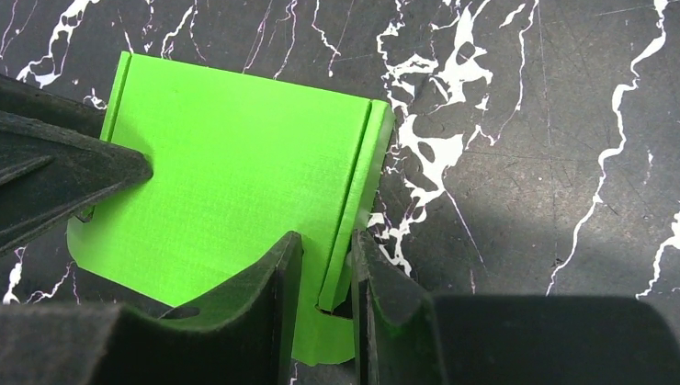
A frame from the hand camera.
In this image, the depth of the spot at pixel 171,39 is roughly 20.7 centimeters.
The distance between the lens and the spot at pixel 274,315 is 9.5 centimeters.
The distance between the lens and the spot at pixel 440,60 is 16.4 centimeters.
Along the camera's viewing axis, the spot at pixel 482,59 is 15.9 centimeters out.
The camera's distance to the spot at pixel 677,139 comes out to 13.7 centimeters.
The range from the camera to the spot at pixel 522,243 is 15.1 centimeters.
